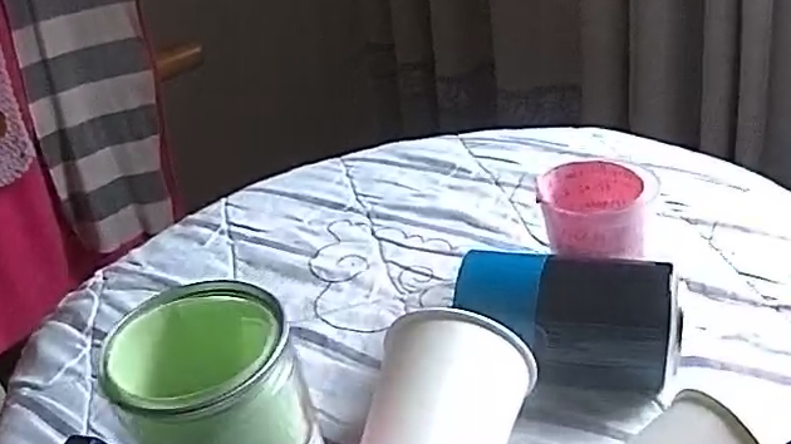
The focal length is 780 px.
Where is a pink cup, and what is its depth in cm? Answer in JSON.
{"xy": [595, 205], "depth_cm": 42.7}
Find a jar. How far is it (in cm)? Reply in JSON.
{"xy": [254, 425], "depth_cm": 23.3}
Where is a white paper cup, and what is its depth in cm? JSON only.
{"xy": [456, 380], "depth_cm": 32.0}
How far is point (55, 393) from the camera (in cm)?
41.0
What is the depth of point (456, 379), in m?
0.320
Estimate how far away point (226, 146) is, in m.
1.511
